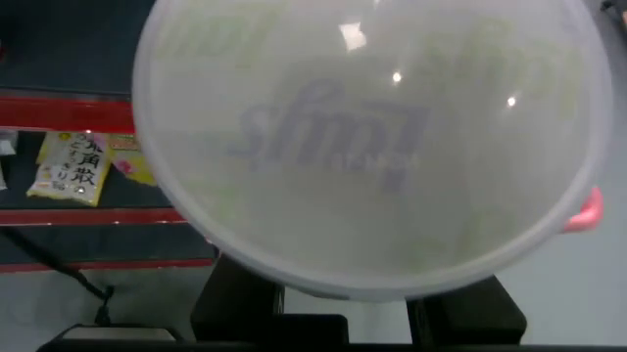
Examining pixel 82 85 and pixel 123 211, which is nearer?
pixel 82 85

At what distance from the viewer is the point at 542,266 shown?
58.35 inches

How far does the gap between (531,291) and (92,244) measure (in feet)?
5.671

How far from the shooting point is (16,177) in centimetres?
68.2

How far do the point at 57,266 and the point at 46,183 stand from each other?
473 millimetres

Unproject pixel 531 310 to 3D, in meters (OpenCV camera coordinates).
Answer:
(0.941, 0.559, 1.377)

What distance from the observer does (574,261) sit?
60.27 inches

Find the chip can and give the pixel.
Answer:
(367, 137)

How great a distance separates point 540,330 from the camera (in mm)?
1362

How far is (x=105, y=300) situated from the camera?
1.038m

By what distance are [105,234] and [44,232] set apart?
0.170 metres

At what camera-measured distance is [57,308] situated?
1009 millimetres

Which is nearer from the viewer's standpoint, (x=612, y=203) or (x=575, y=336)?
(x=575, y=336)

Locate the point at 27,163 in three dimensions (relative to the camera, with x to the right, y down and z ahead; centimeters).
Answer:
(-60.6, -3.4, 69.6)

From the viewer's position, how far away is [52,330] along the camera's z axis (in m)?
0.991

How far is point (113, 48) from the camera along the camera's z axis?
362mm

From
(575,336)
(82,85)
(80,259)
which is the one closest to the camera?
(82,85)

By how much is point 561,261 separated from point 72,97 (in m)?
1.910
